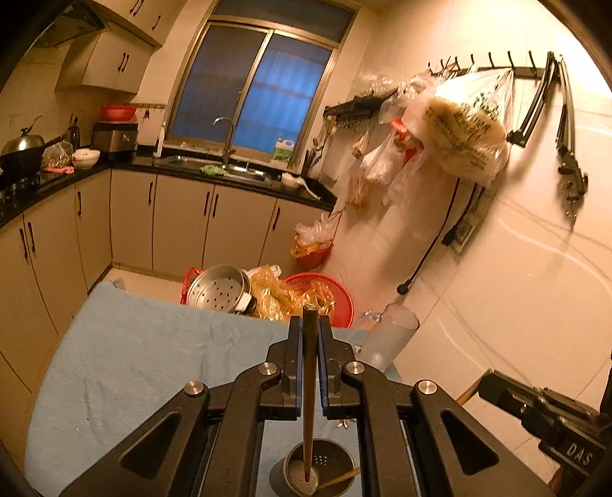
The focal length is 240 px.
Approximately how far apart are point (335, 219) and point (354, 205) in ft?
0.93

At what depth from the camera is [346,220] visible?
3.853 ft

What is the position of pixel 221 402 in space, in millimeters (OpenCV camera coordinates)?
(-28, 46, 64)

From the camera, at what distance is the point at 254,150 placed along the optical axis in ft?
5.54

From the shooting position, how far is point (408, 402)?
2.43 inches

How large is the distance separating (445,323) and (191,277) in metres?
0.84

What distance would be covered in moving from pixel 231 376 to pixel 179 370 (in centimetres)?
8.9

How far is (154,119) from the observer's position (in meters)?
1.28

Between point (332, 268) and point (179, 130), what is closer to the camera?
point (332, 268)

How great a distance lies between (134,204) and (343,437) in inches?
59.34

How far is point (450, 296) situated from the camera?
0.51 meters

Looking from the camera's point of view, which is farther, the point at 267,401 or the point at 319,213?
the point at 319,213

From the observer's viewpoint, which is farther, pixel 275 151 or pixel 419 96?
pixel 275 151

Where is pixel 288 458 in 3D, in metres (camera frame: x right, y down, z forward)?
(-0.018, 0.205, 0.183)

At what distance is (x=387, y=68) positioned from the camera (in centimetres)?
96.1

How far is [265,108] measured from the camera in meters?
1.55

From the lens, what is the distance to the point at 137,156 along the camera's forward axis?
1.15 m

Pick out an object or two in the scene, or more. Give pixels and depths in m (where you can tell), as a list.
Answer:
- perforated steamer pot [217, 292]: 0.803 m
- holder [319, 474]
- dark wooden chopstick [309, 386]
- red basket [337, 301]: 0.908 m
